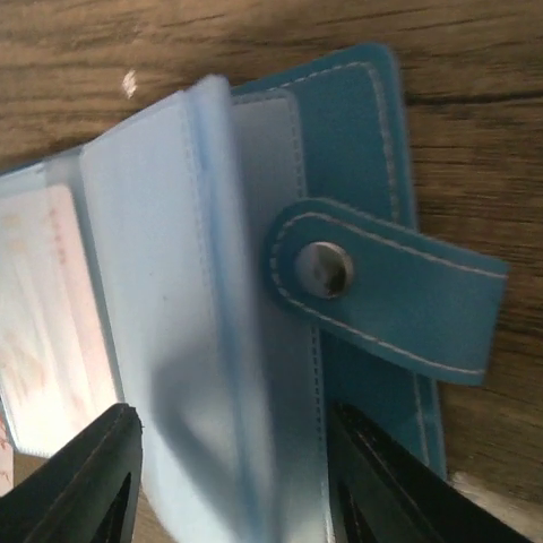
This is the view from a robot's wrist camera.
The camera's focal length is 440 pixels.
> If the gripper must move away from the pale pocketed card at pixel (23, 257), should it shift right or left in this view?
Right.
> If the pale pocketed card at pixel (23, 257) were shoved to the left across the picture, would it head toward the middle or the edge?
The edge.
